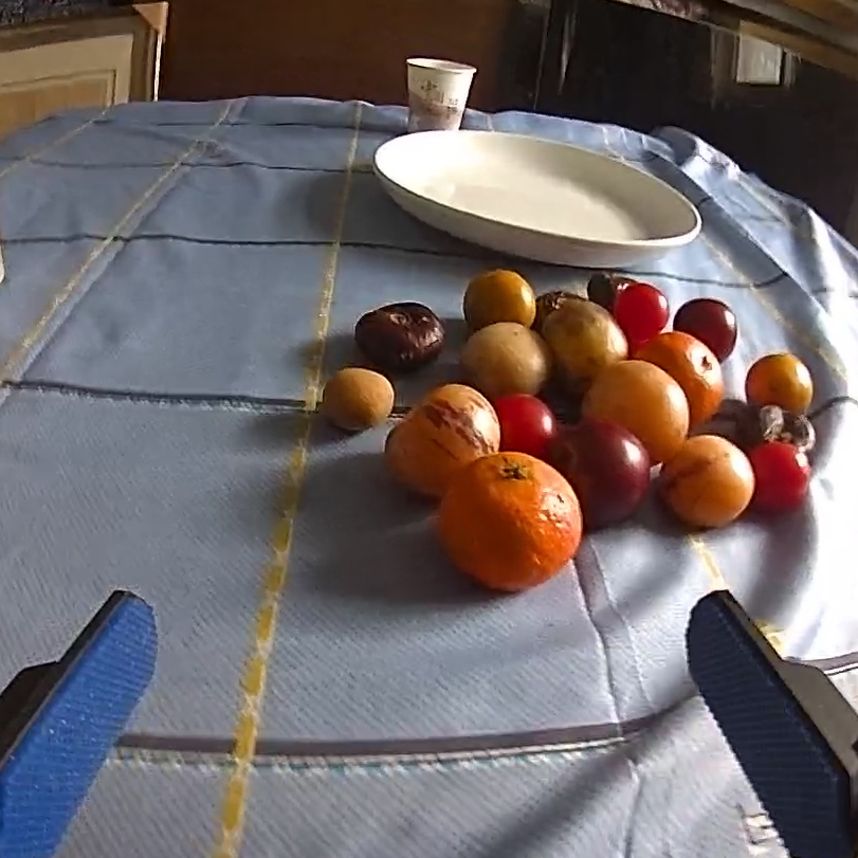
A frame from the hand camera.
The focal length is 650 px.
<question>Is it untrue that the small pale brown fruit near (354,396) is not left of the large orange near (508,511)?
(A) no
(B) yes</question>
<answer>(B)</answer>
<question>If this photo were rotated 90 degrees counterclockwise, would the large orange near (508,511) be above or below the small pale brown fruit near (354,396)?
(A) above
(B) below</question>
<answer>(A)</answer>
